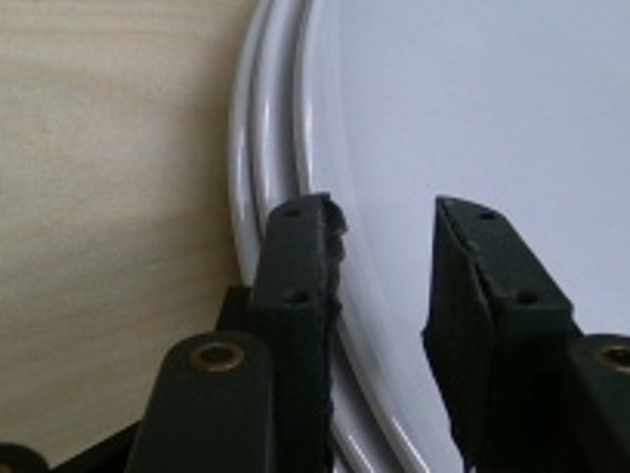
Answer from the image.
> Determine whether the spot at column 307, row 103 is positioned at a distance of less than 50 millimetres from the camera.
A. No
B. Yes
A.
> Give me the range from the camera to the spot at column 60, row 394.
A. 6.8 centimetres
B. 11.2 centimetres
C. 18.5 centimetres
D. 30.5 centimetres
B.
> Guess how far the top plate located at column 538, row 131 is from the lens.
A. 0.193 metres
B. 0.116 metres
A.
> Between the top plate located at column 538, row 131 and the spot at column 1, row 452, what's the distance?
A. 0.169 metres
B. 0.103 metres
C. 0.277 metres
A.
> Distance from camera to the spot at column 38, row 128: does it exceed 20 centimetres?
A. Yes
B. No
B.
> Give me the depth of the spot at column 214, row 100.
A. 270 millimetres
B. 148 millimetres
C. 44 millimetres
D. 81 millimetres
B.
